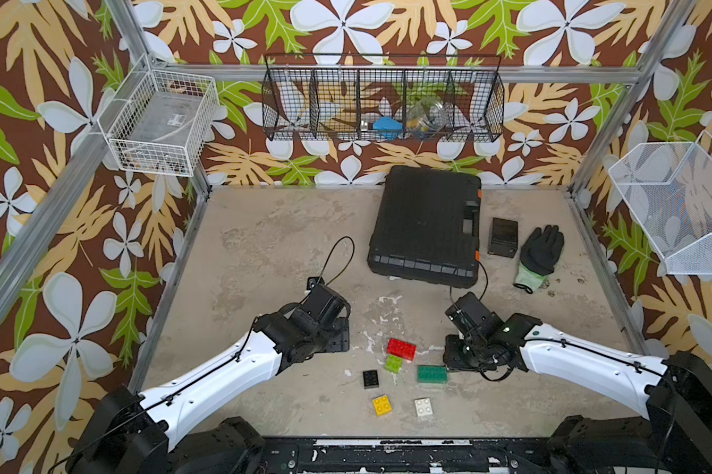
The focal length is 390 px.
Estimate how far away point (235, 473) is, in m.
0.637
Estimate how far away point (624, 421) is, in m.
0.563
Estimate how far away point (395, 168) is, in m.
1.194
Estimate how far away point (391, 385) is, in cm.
85.7
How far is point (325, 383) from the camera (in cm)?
85.9
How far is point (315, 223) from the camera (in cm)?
114.8
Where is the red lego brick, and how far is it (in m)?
(403, 350), 0.884 m
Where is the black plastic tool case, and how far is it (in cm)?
(426, 228), 103.0 cm
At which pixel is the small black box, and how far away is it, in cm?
(504, 243), 104.7 cm
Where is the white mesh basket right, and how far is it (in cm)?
(697, 206), 80.3 cm
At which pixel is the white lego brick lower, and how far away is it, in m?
(423, 410), 0.804 m
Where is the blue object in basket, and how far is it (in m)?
(388, 127), 0.962 m
